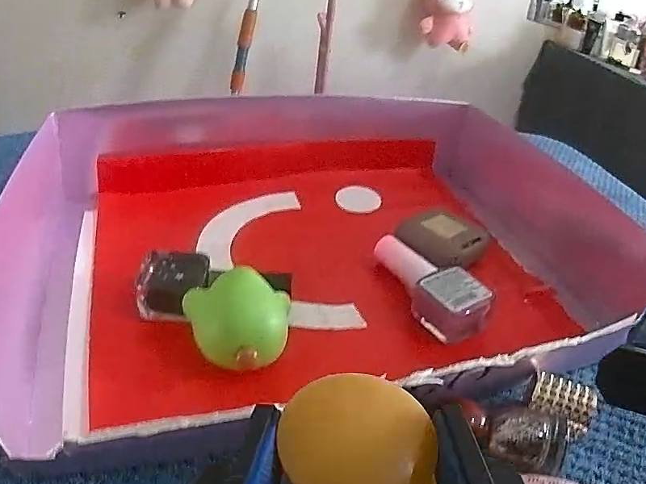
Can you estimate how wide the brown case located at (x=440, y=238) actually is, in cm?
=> 5.0 cm.
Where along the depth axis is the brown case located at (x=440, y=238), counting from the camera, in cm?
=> 29.0 cm.
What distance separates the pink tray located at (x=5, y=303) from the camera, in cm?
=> 17.0 cm.
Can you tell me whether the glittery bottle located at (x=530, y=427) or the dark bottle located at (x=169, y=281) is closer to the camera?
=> The glittery bottle.
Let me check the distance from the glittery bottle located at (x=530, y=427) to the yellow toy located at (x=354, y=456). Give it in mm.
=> 104 mm.
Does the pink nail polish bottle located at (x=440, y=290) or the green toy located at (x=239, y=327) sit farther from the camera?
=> The pink nail polish bottle.
